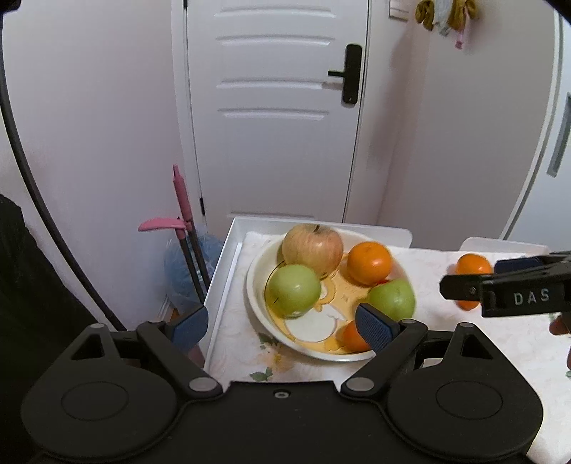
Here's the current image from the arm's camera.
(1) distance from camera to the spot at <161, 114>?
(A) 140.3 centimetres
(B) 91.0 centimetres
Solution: B
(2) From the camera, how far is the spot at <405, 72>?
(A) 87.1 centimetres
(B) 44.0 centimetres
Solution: A
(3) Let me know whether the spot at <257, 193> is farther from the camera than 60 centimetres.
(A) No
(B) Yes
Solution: B
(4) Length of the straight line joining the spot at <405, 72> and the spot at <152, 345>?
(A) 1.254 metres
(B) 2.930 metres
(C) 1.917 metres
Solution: A
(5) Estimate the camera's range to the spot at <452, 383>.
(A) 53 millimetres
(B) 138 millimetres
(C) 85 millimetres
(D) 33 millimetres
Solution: A
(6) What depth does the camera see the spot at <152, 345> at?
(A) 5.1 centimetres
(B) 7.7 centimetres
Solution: B
